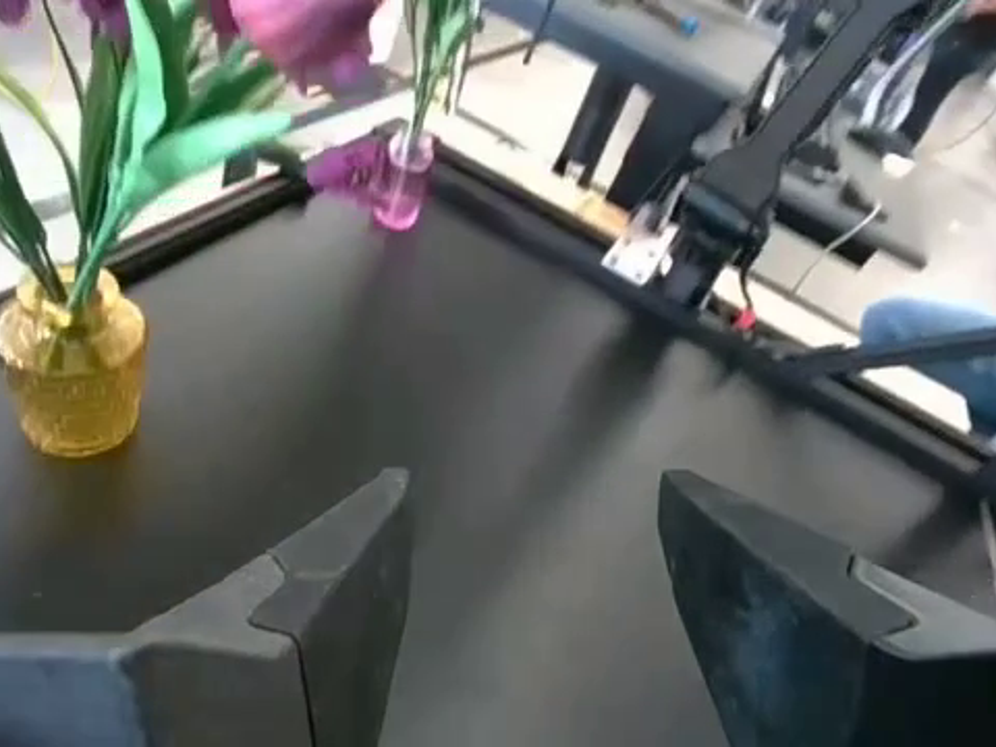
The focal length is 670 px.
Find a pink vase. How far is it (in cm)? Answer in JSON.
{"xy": [411, 152], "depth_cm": 62.6}
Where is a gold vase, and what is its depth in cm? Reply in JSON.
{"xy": [73, 355], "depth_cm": 34.3}
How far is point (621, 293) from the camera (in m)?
0.715
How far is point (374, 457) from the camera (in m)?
0.455
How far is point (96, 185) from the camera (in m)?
0.297
